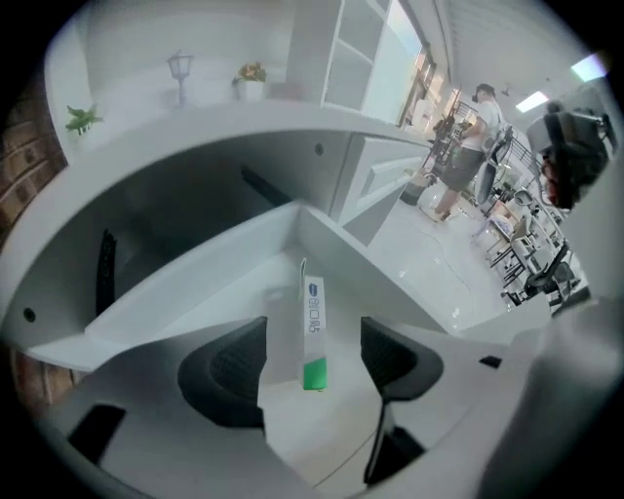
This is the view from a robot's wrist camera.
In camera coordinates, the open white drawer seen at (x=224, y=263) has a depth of 16.4 cm.
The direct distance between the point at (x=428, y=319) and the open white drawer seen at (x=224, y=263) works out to 26.0 cm.
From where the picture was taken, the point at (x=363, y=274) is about 18.7 cm away.
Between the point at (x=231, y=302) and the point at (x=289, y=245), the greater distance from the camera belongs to the point at (x=289, y=245).
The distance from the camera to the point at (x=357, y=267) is 18.9 cm.
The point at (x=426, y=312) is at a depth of 14.3 cm.
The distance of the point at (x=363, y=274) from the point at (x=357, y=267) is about 1.2 cm.
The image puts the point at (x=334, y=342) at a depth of 16.7 cm.
